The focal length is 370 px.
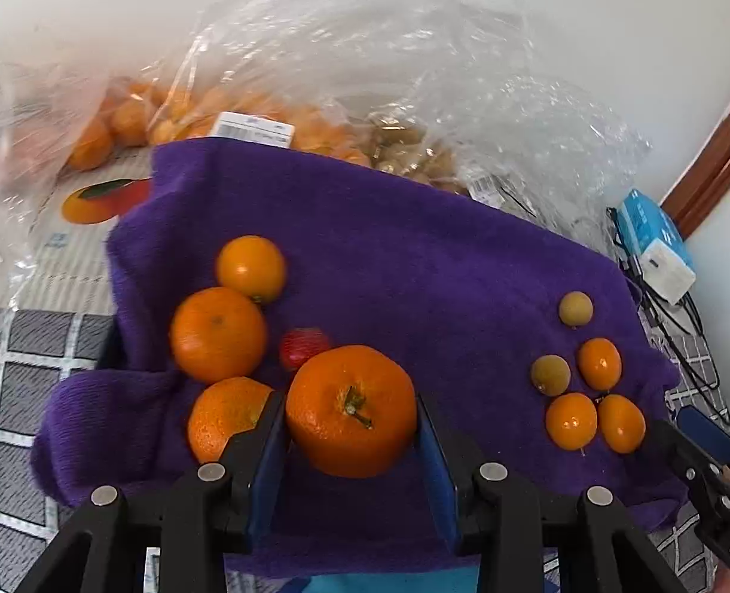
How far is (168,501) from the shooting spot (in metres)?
0.059

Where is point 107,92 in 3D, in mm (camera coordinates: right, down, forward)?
(-186, -152, 189)

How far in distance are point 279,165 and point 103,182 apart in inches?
5.13

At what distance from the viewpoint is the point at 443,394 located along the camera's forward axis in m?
0.177

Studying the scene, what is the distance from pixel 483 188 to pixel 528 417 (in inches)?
6.37

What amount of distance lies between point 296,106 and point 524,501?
10.04 inches

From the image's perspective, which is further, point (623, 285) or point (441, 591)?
point (623, 285)

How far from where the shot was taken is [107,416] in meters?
0.100

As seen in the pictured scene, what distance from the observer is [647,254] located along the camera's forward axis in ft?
1.085

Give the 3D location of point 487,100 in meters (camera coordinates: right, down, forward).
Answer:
(0.104, -0.164, 0.265)

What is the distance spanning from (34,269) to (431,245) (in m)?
0.246

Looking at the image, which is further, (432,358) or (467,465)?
(432,358)

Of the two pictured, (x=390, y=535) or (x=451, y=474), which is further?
(x=390, y=535)

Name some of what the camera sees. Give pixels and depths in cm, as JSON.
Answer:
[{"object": "purple towel", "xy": [417, 265], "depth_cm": 22.5}, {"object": "large tangerine", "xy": [351, 411], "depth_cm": 9.4}, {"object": "red cherry tomato", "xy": [303, 347], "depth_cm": 15.1}]

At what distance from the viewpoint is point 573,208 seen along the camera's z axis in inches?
13.06

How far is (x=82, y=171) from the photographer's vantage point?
19.6cm

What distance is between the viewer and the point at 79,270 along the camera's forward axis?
15.8cm

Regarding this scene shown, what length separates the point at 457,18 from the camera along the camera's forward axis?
0.232 metres
